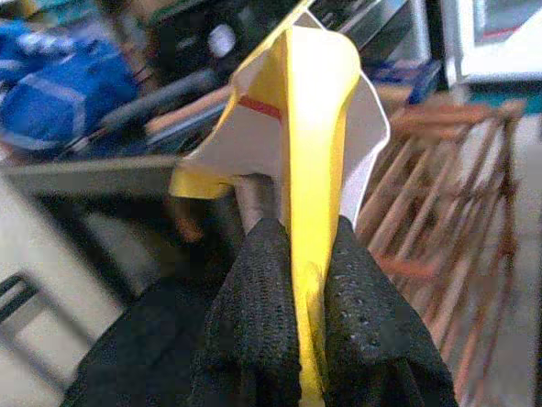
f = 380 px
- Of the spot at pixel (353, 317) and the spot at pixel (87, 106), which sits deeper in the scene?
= spot at pixel (87, 106)
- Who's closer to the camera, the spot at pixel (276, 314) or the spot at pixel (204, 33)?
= spot at pixel (276, 314)
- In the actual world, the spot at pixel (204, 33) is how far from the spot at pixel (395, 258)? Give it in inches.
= 20.3
